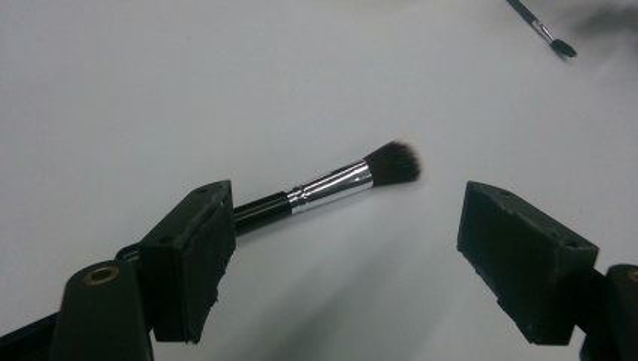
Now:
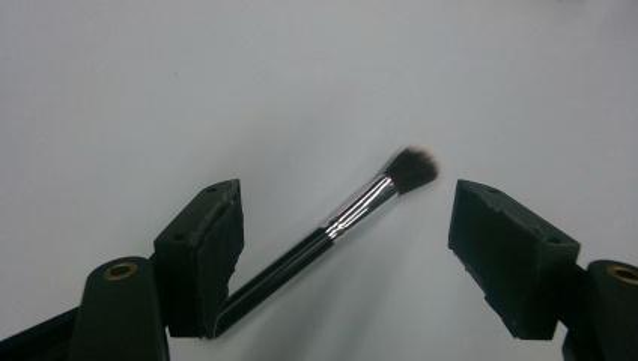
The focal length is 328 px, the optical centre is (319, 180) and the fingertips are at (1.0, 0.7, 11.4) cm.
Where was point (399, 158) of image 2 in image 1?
[381, 149]
